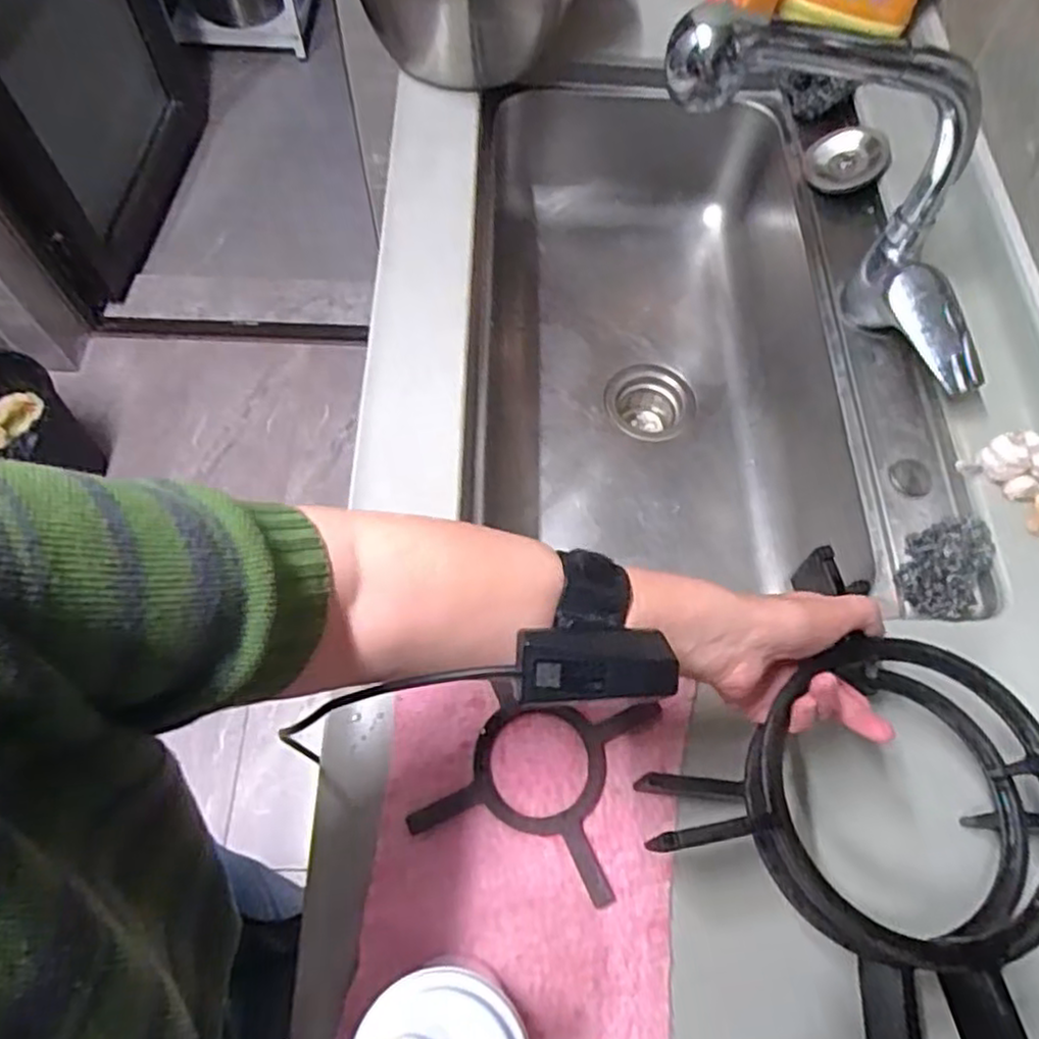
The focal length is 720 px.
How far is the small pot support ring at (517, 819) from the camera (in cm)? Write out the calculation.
Opposite edges: (407, 827), (607, 877)
Actual size ≈ 13.7 cm
Size in pixels = sqrt((607 - 407)^2 + (877 - 827)^2) = 206 px
Distance = focal length * actual size / size in pixels = 720 * 13.7 / 206 = 47.9 cm
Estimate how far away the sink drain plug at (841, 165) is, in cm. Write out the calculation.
Opposite edges: (803, 159), (891, 159)
Actual size ≈ 9.3 cm
Size in pixels = 891 - 803 = 88 px
Distance = focal length * actual size / size in pixels = 720 * 9.3 / 88 = 76.1 cm
